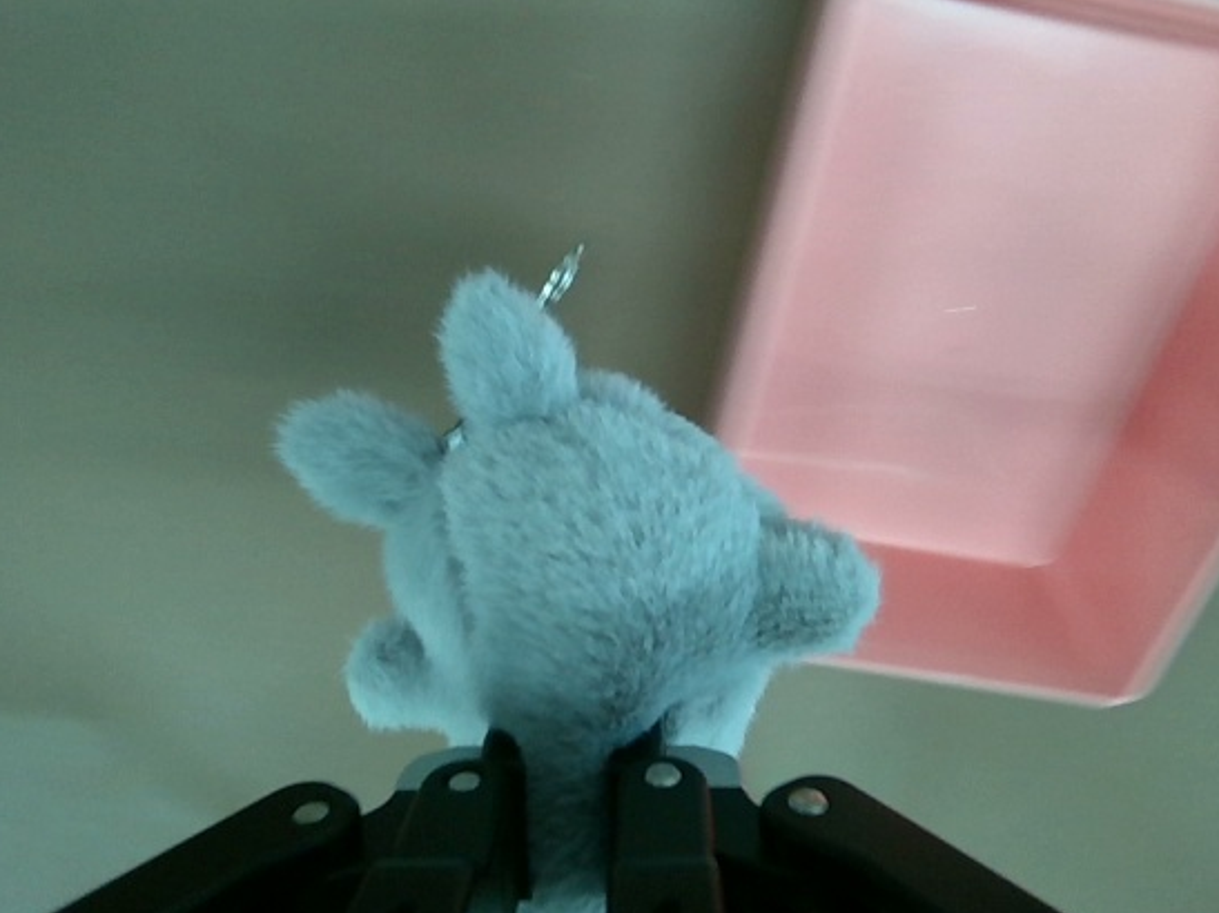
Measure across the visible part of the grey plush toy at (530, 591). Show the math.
Physical span ≈ 8.8 cm
Edges: (317, 399), (703, 747)
Span in pixels = √((703 - 317)² + (747 - 399)²) = 520 px
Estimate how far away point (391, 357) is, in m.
0.468
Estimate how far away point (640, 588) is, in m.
0.117
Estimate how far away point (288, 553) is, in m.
0.532
